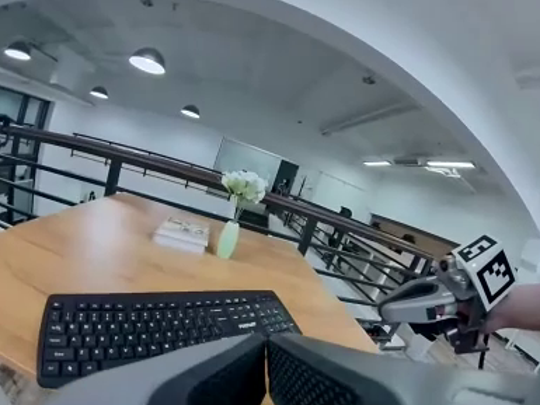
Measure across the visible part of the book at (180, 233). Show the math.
True span ≈ 16.9 cm
Opposite edges: (158, 228), (207, 240)
Span in pixels = √((207 − 158)² + (240 − 228)²) = 50 px
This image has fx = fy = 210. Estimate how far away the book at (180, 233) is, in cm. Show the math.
Distance from the camera = focal length × true span / span in pixels = 210 × 16.9 / 50 = 71.0 cm
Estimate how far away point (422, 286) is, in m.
0.285
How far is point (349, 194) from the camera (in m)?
6.796
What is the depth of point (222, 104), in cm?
520.6
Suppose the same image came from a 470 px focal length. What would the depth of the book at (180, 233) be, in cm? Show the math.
Distance from the camera = focal length × true span / span in pixels = 470 × 16.9 / 50 = 158.9 cm
